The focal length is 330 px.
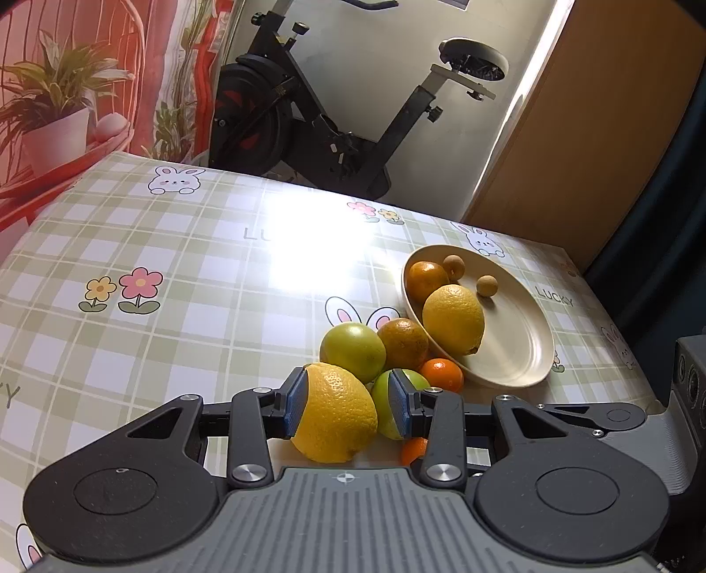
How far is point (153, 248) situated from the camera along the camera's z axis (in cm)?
27.2

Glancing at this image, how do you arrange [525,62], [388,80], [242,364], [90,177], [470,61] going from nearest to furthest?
1. [242,364]
2. [90,177]
3. [470,61]
4. [525,62]
5. [388,80]

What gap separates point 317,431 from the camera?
166 mm

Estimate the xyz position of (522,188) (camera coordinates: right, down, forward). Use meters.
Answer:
(0.352, -0.220, 0.570)

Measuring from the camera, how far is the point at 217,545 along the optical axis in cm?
3.9

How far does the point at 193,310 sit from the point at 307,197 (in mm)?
233

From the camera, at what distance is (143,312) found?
0.23 meters

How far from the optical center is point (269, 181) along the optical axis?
16.34 inches

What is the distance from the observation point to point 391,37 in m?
0.92

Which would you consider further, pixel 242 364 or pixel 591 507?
pixel 242 364

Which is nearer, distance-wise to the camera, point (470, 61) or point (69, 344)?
point (69, 344)

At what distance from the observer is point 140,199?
0.32 metres

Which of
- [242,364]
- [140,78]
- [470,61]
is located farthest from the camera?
[470,61]

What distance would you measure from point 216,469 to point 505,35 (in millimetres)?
1337

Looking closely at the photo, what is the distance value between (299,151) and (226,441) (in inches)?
41.01

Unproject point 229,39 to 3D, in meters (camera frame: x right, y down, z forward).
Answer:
(-0.482, -1.064, 0.983)

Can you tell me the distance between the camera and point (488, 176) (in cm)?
59.3

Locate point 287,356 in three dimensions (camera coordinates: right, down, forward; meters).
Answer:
(-0.045, 0.044, 0.242)

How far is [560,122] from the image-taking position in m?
0.46

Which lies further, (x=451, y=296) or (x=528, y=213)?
(x=528, y=213)

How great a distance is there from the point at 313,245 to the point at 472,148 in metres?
1.11

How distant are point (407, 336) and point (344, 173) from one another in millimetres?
891

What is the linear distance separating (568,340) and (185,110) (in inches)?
41.28
